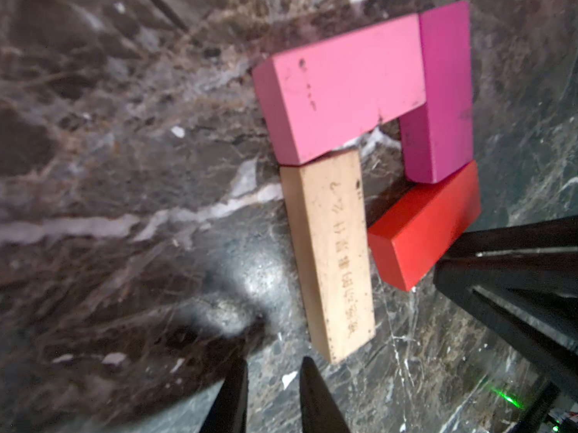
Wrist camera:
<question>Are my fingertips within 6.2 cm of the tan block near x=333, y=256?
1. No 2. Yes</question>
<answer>2</answer>
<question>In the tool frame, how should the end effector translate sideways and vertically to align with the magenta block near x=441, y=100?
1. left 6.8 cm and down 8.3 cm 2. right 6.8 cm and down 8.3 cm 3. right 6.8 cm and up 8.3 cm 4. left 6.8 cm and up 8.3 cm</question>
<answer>3</answer>
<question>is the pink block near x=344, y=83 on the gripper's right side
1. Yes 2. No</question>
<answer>1</answer>
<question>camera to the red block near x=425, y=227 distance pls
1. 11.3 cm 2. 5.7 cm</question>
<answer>1</answer>
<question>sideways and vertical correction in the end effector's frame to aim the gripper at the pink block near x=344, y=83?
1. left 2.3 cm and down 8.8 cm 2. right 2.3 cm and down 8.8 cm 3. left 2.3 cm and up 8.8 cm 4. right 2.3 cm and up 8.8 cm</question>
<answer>4</answer>
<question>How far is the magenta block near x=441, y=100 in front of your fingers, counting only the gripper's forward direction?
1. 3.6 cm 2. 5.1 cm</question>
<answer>2</answer>
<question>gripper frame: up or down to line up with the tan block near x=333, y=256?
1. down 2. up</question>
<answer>2</answer>
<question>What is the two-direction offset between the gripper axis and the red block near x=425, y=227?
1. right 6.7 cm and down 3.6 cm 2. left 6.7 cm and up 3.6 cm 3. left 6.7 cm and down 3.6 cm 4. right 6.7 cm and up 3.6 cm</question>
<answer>4</answer>
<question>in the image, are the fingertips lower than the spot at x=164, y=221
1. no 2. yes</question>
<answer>2</answer>
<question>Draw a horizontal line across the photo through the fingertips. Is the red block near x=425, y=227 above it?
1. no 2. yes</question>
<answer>2</answer>
